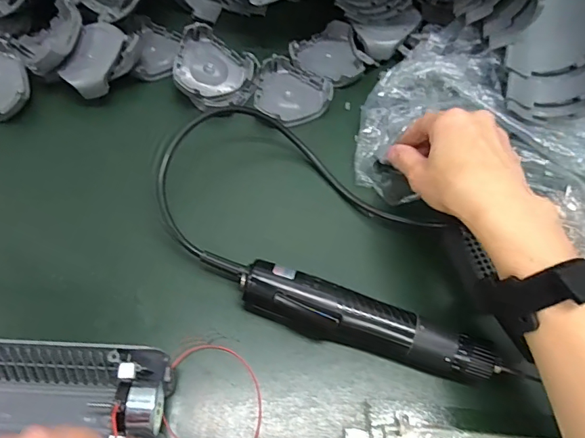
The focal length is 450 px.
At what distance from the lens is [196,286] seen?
15.16 inches

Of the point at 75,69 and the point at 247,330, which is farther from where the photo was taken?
the point at 75,69

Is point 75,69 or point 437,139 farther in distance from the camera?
point 75,69

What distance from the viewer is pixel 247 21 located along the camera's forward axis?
54.0cm

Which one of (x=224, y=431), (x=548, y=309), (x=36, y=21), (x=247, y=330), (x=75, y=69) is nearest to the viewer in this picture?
(x=548, y=309)

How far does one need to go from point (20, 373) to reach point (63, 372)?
3.3 cm

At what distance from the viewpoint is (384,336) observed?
34.3cm

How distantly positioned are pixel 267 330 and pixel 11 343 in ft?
0.61

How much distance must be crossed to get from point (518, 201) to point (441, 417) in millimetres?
171

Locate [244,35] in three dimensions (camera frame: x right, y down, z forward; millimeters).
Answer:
(-56, -205, 519)

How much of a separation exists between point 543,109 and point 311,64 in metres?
0.23

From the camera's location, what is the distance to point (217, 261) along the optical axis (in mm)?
369

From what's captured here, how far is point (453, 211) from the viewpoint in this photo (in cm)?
33.5

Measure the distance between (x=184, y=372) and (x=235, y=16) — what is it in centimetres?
41.3

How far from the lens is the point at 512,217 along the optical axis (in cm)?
30.8

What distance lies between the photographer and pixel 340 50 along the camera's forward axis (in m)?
0.52

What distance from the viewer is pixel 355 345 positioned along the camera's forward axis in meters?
0.35

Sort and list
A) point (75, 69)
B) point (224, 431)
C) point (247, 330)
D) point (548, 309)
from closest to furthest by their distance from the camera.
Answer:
point (548, 309) → point (224, 431) → point (247, 330) → point (75, 69)

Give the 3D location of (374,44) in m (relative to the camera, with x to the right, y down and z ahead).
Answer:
(0.087, -0.189, 0.515)

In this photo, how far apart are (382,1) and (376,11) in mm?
12

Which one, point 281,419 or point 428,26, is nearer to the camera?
point 281,419

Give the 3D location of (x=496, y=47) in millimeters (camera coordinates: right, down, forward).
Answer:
(203, -171, 484)

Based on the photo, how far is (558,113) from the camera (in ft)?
1.50
